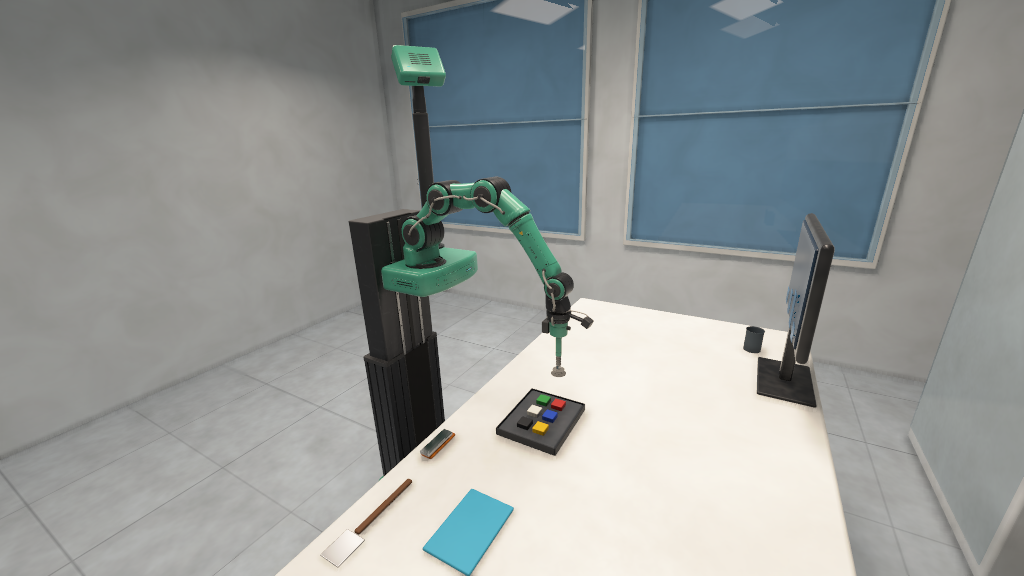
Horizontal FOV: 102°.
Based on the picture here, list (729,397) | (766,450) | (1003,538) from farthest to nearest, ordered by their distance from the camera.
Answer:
(1003,538) → (729,397) → (766,450)

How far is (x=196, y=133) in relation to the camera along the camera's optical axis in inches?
115.15

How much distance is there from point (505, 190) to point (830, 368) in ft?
10.115

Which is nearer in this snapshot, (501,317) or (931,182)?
(931,182)

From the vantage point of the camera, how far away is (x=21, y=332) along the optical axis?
2.341 metres

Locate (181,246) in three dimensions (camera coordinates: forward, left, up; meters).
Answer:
(2.945, 2.341, 0.294)

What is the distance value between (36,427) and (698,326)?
3.728 metres

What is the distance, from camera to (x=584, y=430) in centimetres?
120.0

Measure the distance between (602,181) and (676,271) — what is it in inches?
37.59

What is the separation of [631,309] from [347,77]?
3.512 meters

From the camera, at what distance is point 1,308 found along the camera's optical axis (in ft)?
7.430

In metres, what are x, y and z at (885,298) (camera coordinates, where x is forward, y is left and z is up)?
(2.761, -2.481, -0.070)

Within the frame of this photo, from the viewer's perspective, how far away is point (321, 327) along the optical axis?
390.6 cm

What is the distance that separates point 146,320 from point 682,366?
3378 millimetres

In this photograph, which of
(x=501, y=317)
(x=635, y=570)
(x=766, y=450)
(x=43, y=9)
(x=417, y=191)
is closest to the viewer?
(x=635, y=570)

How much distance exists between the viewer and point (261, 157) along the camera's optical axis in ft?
10.922

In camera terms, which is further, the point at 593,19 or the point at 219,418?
the point at 593,19

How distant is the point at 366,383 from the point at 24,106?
2.405 m

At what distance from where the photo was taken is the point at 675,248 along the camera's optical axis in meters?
3.290

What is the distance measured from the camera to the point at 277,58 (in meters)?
3.325

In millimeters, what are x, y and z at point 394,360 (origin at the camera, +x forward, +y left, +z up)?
(1460, 413, -255)

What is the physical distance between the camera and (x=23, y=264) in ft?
7.581

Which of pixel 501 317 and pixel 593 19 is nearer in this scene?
pixel 593 19
